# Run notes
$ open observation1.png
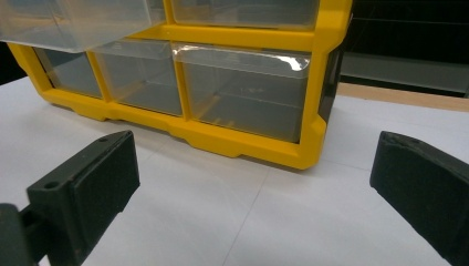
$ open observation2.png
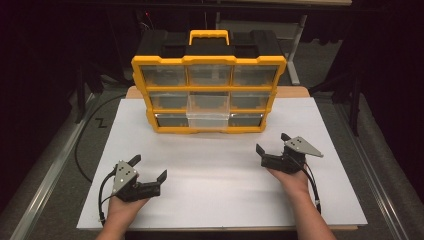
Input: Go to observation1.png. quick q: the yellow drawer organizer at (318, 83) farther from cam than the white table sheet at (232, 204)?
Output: no
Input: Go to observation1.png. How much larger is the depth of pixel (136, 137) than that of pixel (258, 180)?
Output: 2.4 in
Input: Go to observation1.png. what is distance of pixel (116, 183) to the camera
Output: 3.1 in
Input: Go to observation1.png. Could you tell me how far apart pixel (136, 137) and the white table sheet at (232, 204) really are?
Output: 5.8 in
